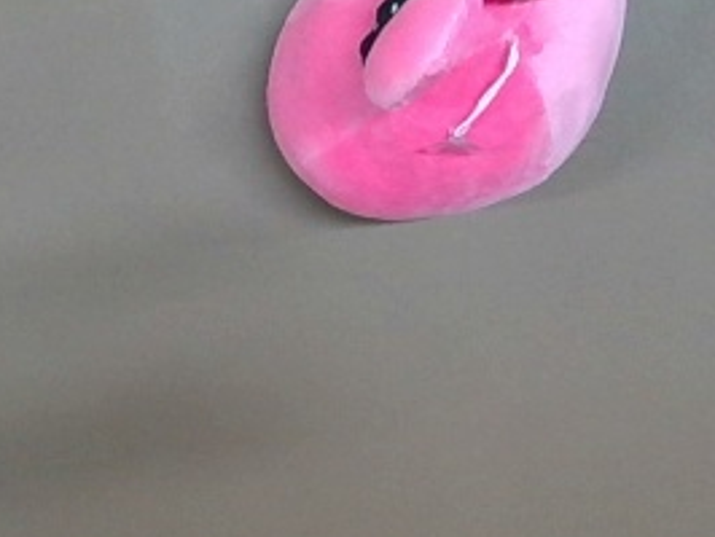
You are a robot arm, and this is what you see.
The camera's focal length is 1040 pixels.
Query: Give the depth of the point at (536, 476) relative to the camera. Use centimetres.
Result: 64.7 cm
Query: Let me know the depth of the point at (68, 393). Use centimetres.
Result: 62.0 cm
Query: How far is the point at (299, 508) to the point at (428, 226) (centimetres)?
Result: 19.2 cm
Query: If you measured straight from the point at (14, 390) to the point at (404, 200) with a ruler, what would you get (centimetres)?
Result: 27.1 cm
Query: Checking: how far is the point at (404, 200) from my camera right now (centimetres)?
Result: 52.2 cm
